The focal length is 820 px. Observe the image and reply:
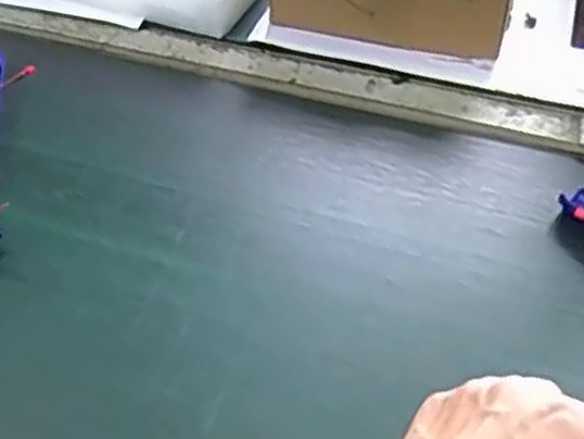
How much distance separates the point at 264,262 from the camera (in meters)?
0.577

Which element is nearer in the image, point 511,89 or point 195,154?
point 195,154

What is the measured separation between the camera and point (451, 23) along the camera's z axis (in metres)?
0.747

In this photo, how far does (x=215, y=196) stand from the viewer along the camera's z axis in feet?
2.013

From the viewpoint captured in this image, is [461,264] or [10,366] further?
[461,264]

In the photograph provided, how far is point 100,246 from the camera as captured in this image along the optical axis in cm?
57.5

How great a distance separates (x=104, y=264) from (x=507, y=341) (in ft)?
0.889

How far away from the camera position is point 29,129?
639 millimetres

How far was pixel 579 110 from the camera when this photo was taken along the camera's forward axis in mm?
725

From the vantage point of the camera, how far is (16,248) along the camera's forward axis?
56.2cm

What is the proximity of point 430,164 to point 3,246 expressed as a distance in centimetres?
33.8

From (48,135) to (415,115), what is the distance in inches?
12.12

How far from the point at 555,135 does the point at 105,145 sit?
36.2 cm

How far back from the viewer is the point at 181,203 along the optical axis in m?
0.606

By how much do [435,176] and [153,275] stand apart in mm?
241

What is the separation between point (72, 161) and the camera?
621 millimetres

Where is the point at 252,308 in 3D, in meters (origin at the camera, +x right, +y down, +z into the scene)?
(-0.027, 0.058, 0.552)

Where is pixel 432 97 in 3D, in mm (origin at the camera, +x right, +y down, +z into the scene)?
(117, -105, 737)

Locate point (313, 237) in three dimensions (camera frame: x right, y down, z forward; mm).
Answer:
(13, 12, 601)

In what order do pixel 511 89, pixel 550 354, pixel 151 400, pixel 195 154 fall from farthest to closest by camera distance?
pixel 511 89 > pixel 195 154 > pixel 550 354 > pixel 151 400

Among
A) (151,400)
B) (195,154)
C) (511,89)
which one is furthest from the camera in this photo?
(511,89)

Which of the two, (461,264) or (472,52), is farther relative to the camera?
(472,52)

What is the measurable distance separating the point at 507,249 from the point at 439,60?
8.31 inches
